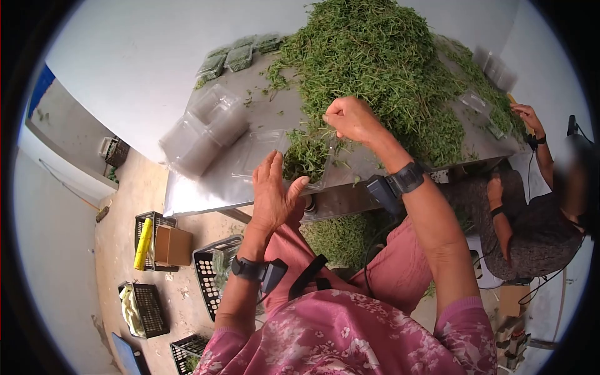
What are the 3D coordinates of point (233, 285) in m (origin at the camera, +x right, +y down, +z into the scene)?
(-0.134, 0.168, 0.303)

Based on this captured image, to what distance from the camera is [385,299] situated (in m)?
0.355

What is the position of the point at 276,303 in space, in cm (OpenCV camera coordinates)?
(-8.1, 28.8, 43.9)

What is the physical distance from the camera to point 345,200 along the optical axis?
1.035 meters

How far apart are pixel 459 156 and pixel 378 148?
0.337m

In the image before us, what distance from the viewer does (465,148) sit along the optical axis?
0.394 meters

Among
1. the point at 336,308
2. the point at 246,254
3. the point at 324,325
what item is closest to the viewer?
the point at 324,325

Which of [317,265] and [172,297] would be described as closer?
[317,265]

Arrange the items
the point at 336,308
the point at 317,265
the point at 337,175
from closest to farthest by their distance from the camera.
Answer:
the point at 336,308 < the point at 337,175 < the point at 317,265

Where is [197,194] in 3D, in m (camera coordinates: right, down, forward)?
(-0.292, 0.004, 0.451)

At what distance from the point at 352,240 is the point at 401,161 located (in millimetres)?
881

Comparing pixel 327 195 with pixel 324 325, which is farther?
pixel 327 195

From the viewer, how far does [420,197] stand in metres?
0.252

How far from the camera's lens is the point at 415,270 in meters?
0.307

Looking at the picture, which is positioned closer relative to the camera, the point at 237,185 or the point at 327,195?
the point at 237,185

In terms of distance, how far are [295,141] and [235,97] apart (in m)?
0.184

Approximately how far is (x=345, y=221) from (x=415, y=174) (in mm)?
911

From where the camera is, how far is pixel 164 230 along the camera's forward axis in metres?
1.054

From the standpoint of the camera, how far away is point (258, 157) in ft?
1.533

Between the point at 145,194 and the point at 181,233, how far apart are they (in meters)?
1.032

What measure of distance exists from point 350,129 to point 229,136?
1.052 feet

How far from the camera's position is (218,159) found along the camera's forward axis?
47.8cm

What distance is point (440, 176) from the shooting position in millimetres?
1005
